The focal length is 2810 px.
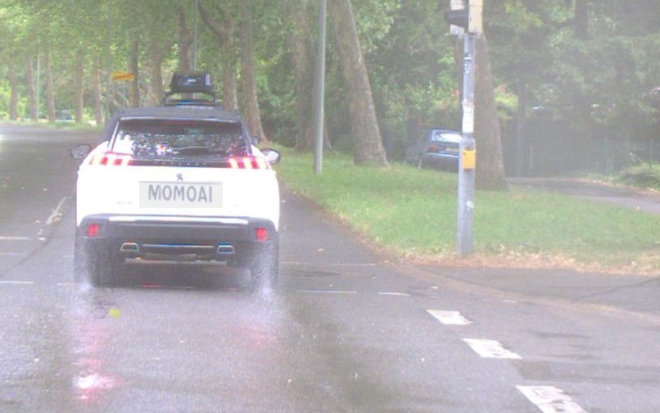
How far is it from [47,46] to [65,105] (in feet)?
1.73

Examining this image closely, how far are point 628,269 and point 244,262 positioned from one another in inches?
216

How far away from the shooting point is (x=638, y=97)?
70.1 meters

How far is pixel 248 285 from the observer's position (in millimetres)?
23327

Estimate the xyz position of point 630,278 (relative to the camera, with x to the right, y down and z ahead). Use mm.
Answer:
(2844, 672, 26641)

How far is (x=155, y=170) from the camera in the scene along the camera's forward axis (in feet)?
76.0

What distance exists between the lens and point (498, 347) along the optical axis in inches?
742

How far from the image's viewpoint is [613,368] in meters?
17.9

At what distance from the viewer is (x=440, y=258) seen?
28.6m

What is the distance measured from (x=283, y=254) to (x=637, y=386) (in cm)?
695

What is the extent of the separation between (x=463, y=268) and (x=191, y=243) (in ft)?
17.5

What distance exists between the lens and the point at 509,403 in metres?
15.4

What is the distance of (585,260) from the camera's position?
28150 mm

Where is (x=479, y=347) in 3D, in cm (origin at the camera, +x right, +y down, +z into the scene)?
(100, 94, 1888)

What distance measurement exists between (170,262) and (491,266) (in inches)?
224

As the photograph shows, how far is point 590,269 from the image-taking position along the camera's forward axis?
1094 inches

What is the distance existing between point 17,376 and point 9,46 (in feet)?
25.5

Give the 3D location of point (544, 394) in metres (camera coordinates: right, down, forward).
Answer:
(1.21, 1.05, 15.90)
